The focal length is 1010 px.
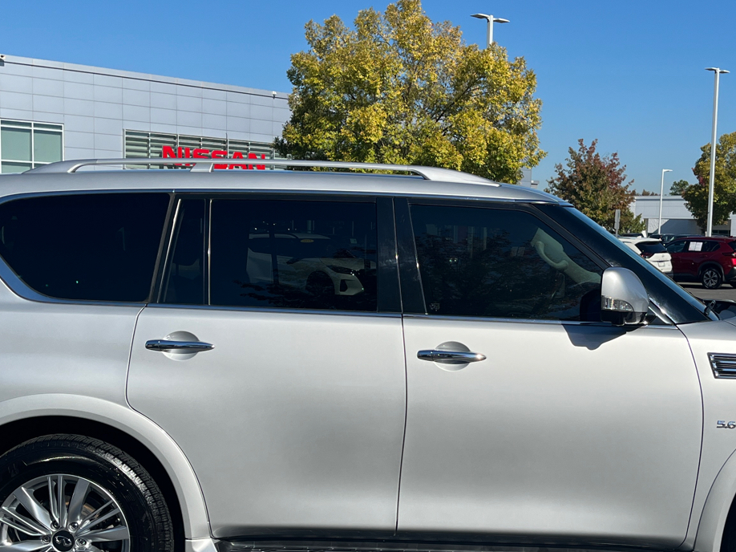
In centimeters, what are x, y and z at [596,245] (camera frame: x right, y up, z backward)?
(93, 12, -408)

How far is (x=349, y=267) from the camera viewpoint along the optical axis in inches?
161

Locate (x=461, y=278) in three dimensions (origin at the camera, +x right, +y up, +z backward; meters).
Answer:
(0.38, -0.01, -4.05)

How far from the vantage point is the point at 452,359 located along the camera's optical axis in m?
3.85

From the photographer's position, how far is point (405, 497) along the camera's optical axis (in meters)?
3.87

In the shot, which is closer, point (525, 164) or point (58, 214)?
point (58, 214)

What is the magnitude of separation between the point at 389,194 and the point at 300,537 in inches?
56.0

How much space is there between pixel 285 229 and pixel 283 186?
195 mm

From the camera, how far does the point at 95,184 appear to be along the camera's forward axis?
14.1ft

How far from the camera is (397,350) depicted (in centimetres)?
388

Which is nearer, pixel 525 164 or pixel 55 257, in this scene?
pixel 55 257

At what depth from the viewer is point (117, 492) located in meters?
3.96

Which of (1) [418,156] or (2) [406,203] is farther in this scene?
(1) [418,156]

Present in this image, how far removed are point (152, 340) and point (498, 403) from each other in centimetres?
136

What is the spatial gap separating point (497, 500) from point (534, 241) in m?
1.05

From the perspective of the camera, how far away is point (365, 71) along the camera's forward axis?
91.9 feet

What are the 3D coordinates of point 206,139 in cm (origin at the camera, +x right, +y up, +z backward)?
(-712, 603, -4546)

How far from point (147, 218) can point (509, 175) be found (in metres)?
25.7

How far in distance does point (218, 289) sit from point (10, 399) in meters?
0.90

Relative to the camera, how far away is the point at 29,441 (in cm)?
401

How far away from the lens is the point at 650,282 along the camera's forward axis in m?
4.05
